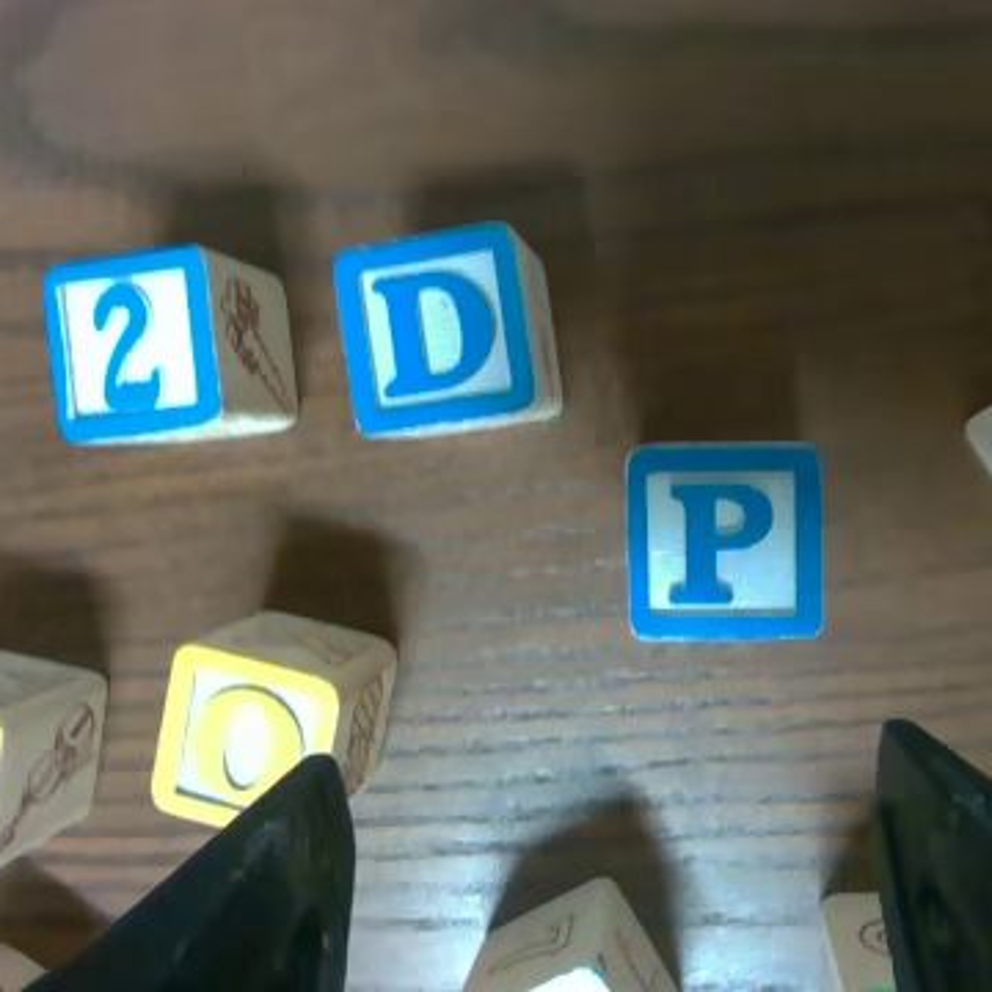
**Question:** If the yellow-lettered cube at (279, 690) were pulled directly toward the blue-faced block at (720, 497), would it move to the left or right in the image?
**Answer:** Right

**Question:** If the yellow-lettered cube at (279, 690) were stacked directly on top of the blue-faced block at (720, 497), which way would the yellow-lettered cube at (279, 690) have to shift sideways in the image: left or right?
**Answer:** Right

